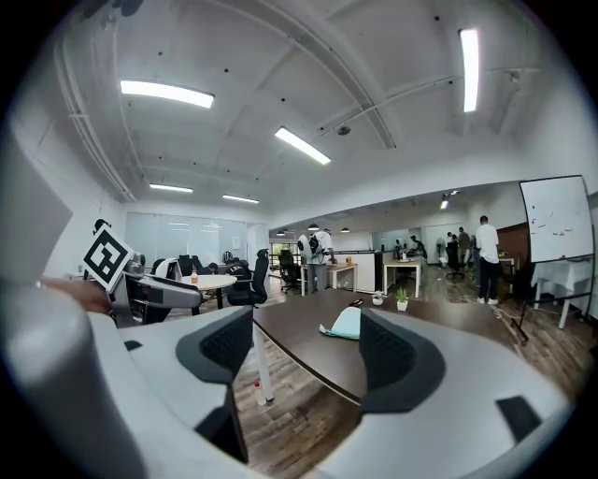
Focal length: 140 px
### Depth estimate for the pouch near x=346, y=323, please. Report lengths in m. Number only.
0.571

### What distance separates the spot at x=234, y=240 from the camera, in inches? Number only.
197.8

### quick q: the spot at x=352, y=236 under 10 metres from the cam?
Yep.

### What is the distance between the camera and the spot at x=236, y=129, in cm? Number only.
240.4

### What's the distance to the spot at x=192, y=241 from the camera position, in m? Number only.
4.098

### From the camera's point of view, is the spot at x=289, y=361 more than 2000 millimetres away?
Nope.

